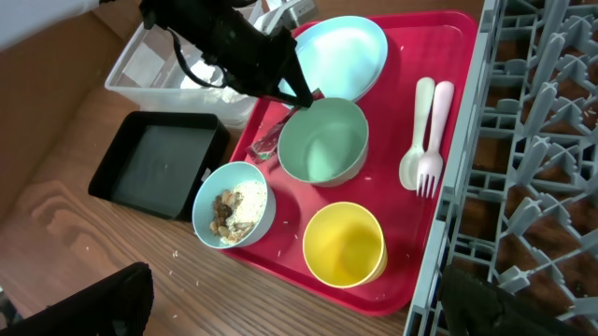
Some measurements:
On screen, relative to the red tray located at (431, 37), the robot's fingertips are lower.
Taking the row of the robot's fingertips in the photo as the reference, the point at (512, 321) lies below it.
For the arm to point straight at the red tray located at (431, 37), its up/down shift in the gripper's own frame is 6.1 centimeters up.
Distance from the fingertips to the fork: 28.8 centimeters.
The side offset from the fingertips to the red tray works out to 18.8 centimeters to the right.
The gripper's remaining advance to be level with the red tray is 39.3 centimeters.
